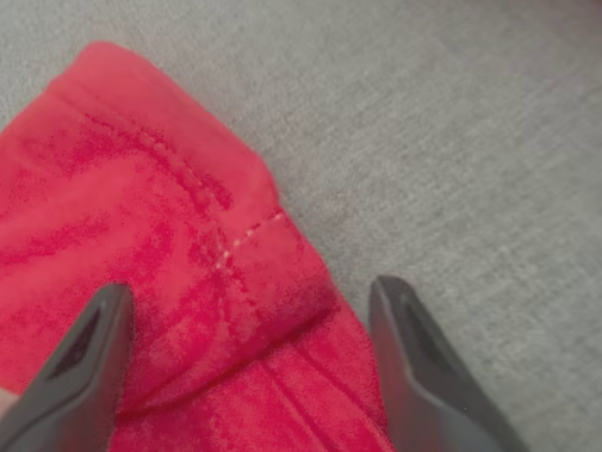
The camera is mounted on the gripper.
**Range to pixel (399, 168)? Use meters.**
0.118 m.

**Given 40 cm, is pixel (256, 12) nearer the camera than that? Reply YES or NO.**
YES.

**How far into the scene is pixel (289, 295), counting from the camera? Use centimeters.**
9.5 cm.

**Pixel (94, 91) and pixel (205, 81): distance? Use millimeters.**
33 mm.

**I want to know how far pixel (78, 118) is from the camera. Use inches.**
4.9 in.

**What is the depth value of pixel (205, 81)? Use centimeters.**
15.1 cm.

